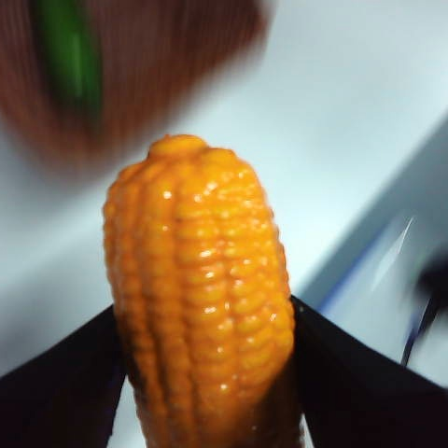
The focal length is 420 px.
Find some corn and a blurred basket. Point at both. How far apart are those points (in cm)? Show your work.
Corn: at (200, 299), depth ≈ 9.2 cm
Blurred basket: at (128, 65), depth ≈ 37.8 cm
Offset across the image ≈ 17.2 cm
Depth offset = 37.8 - 9.2 = 28.6 cm
Distance = √(offset across the image² + depth offset²) = √(17.2² + 28.6²) = 33.4 cm
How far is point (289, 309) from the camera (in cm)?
10.7
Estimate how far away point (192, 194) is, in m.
0.094
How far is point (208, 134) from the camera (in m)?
0.420
